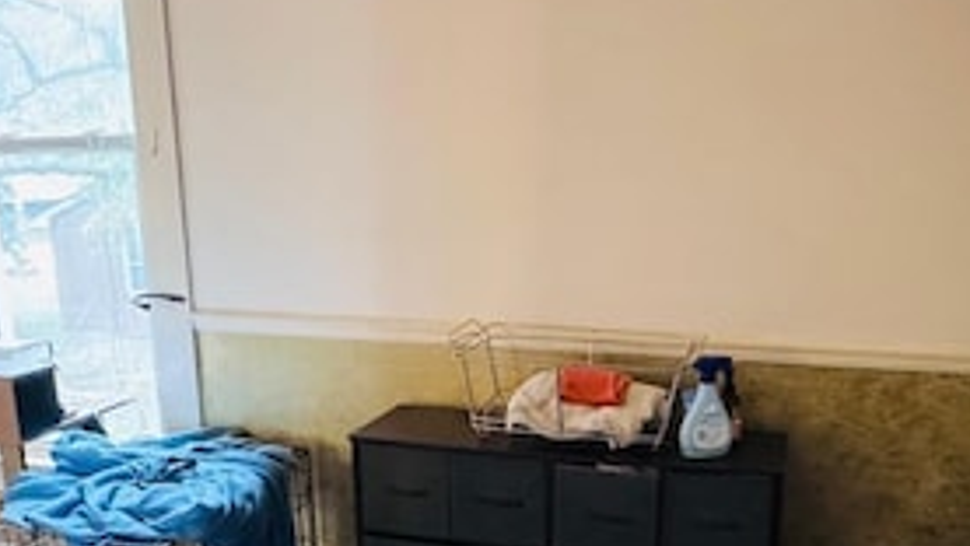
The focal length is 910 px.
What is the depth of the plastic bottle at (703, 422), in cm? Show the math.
Edges: (706, 379), (706, 459)
Real size ~ 17.7 cm
Size in pixels = 459 - 379 = 80 px
Depth = focal length * real size / size in pixels = 910 * 17.7 / 80 = 201.3 cm
